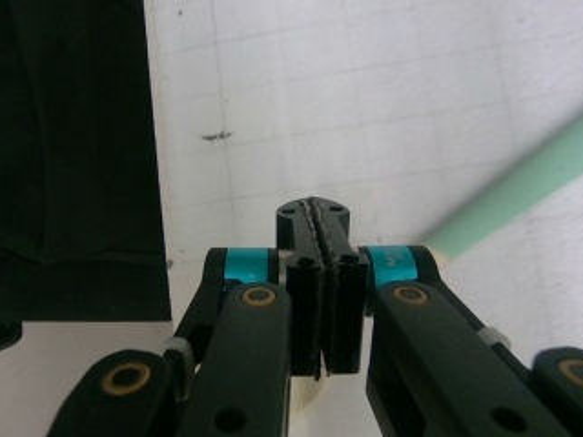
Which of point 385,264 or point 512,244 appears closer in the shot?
point 385,264

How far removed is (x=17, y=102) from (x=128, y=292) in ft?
0.529

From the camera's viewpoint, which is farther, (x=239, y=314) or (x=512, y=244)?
(x=512, y=244)

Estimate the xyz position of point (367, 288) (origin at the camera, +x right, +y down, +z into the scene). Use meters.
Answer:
(0.015, 0.014, 0.080)

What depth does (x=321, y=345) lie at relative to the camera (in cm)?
8.1

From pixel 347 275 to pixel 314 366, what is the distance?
0.066 feet

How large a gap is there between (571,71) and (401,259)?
102 mm

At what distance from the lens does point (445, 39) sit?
0.138 m

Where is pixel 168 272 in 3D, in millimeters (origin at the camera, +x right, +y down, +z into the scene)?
(-44, 19, 137)

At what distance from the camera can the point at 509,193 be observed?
0.422 feet

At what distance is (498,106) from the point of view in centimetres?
13.5

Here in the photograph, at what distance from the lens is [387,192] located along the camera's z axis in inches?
5.31

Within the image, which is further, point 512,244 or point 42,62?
point 42,62

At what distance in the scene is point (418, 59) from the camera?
0.454 feet

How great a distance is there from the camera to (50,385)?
74.1 cm

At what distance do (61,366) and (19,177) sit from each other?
663 mm

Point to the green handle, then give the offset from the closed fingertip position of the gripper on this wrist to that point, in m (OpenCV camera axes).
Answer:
(551, 166), offset (0.078, -0.022, 0.014)

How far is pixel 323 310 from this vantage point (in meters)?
0.079
